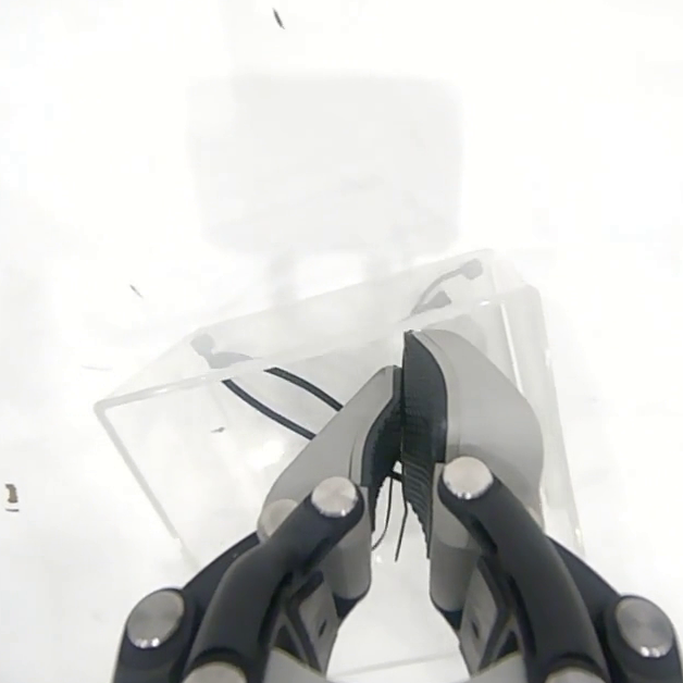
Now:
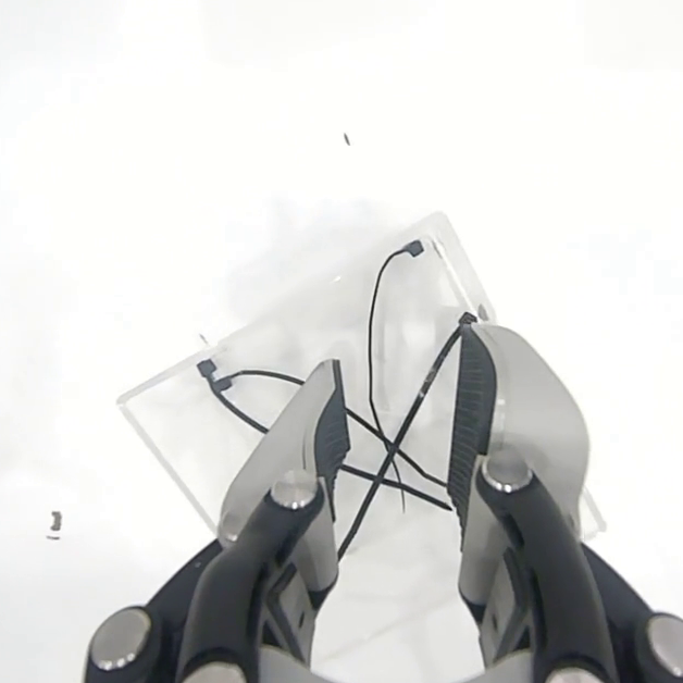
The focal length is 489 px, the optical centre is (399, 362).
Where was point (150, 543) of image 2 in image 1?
[115, 510]
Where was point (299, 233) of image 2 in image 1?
[232, 144]
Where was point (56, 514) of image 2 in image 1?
[10, 488]
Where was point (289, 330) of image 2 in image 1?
[236, 269]
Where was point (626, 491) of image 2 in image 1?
[642, 438]
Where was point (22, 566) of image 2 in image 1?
out of view
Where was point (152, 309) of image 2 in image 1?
[66, 251]
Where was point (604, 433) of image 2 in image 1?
[618, 375]
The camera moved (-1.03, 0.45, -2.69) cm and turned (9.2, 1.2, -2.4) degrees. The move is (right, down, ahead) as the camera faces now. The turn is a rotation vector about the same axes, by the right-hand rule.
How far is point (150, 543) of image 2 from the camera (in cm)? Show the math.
In image 1: (115, 510)
Lens distortion: small
Corrected for the turn = (115, 510) rotated by (-9.2, -1.2, 2.4) degrees = (74, 590)
Parallax in x = 74 - 150 = -76 px
Pixels from centre = 74 - 399 = -325 px
Depth = (focal length * move right - pixels from centre * move ahead) / parallax = (489 * (-1.03) - (-325) * (-2.69)) / (-76) = (-503.67 - 874.25) / (-76) = -1377.92 / (-76) = 18.1 cm
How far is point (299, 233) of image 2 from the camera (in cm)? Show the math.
In image 1: (232, 144)
Lens distortion: small
Corrected for the turn = (232, 144) rotated by (-9.2, -1.2, 2.4) degrees = (238, 225)
Parallax in x = 238 - 299 = -61 px
Pixels from centre = 238 - 399 = -161 px
Depth = (focal length * move right - pixels from centre * move ahead) / parallax = (489 * (-1.03) - (-161) * (-2.69)) / (-61) = (-503.67 - 433.09) / (-61) = -936.76 / (-61) = 15.4 cm
